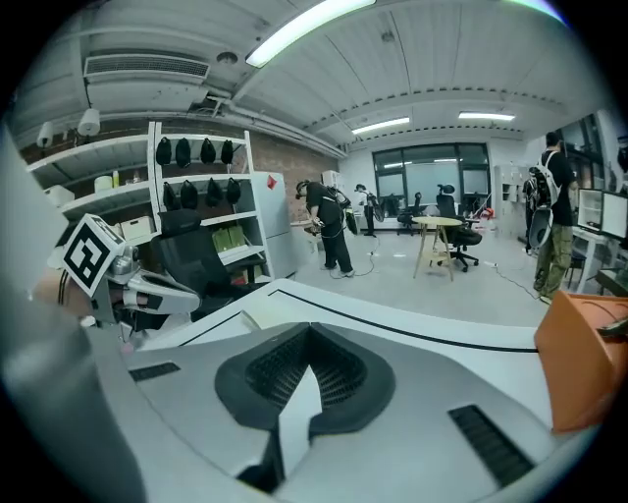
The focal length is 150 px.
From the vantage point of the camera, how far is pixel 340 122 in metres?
2.546

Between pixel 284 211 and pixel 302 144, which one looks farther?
pixel 302 144

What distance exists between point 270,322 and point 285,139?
3.611 m

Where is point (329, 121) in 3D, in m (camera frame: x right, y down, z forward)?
(0.342, -2.825, 2.641)

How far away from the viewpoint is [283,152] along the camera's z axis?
2.741m

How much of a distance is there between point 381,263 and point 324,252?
121.7cm

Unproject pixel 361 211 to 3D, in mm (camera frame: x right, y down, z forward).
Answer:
(1507, -1206, 4452)

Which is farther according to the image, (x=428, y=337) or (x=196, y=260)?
(x=196, y=260)

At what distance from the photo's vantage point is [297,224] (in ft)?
8.079

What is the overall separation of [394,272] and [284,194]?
1.914 m

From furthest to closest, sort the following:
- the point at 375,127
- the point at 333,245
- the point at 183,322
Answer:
the point at 375,127 > the point at 333,245 > the point at 183,322

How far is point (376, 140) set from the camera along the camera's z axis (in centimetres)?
380.2

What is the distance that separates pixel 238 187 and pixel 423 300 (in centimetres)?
221.0

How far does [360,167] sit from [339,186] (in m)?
1.266

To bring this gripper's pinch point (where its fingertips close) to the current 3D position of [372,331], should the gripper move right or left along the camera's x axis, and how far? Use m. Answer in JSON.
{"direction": "right", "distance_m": 0.094}

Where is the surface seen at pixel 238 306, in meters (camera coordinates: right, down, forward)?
(-0.165, 0.124, 0.297)

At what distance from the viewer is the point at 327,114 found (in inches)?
98.33

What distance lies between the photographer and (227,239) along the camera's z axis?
1.620 metres

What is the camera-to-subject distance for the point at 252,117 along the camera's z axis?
178.4 cm

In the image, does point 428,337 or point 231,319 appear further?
point 231,319

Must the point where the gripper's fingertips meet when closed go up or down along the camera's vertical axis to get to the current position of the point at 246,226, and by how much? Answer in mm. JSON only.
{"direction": "up", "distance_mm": 372}

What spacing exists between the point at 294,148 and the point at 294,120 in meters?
0.639

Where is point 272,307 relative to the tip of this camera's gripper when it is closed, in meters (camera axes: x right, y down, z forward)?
(-0.066, 0.049, 0.141)

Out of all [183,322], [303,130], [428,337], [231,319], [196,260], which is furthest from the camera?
[303,130]

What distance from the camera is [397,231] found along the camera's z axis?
4.034 m

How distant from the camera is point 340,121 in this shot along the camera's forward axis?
8.198 ft

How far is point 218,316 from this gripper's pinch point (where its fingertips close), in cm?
26.2
